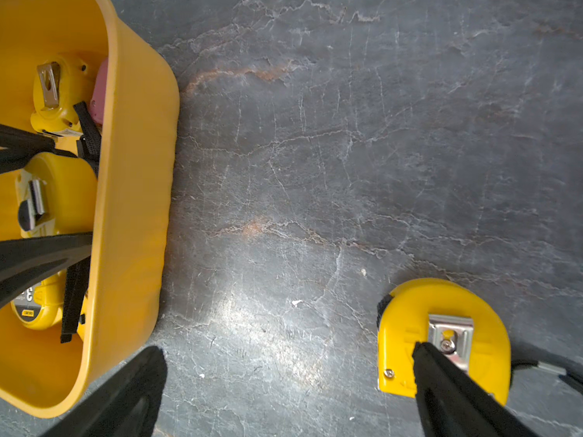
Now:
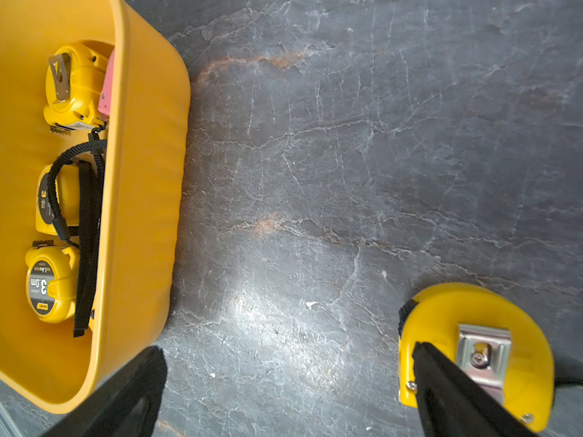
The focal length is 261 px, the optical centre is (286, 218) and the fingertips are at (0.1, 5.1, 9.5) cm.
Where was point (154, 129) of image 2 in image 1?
[145, 137]
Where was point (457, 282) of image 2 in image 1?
[429, 277]
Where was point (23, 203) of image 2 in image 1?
[7, 210]
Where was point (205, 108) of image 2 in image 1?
[194, 117]
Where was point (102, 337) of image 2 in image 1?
[93, 341]
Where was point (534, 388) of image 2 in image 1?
[494, 370]
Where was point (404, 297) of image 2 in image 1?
[382, 293]
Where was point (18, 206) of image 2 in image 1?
[1, 213]
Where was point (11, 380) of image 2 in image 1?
out of view
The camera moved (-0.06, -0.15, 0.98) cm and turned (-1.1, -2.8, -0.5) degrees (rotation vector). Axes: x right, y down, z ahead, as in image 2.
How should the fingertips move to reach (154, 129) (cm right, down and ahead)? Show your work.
Same point in image 1: (145, 137)
Lens distortion: small
Without the rotation = (145, 137) rotated by (1.1, 2.8, 0.5) degrees = (161, 132)
Parallax in x = 161 - 154 = 7 px, too small to triangulate
Depth by eye ≈ 16.3 cm
Right of the camera ≈ -8.2 cm
Down from the camera ≈ -5.2 cm
From the fingertips = (right, down, depth) - fingertips = (-8.2, -5.2, 16.3) - (0.1, 5.1, 9.5) = (-8.3, -10.3, 6.8) cm
If I closed now, would that point be between the fingertips? no
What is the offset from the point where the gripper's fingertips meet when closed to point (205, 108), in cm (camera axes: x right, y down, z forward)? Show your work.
Same point in image 1: (194, 117)
Lens distortion: small
Without the rotation = (194, 117) rotated by (1.1, 2.8, 0.5) degrees = (208, 112)
Parallax in y = 112 - 108 = 4 px, too small to triangulate
Depth by eye ≈ 19.3 cm
Right of the camera ≈ -5.9 cm
Down from the camera ≈ -7.6 cm
From the fingertips = (right, down, depth) - fingertips = (-5.9, -7.6, 19.3) - (0.1, 5.1, 9.5) = (-6.0, -12.7, 9.8) cm
If I closed now, would that point be between the fingertips? no
